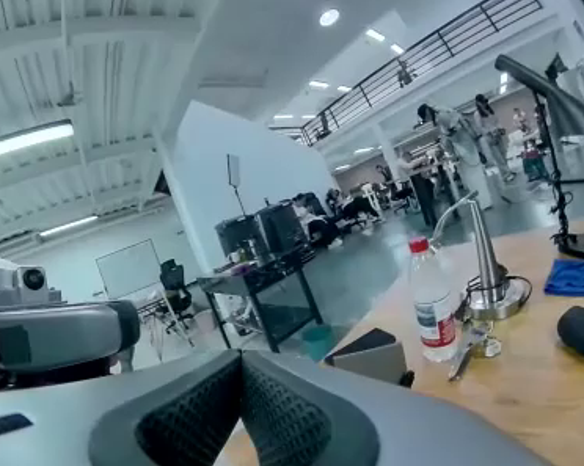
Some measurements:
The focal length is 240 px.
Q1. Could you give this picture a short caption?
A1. Gripper's view of a busy workshop

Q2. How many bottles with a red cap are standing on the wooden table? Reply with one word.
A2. One

Q3. The spot near column 372, row 355 nearer to the lens than the spot at column 43, row 206?
A3. Yes

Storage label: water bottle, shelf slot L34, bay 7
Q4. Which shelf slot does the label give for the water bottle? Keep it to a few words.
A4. Shelf slot L34

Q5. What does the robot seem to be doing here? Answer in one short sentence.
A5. Its gripper is positioned at a wooden table with several items on it, though the exact task isn't clear.

Q6. For the spot at column 347, row 163 and the spot at column 382, row 258, which is farther from the camera?
A6. The spot at column 347, row 163

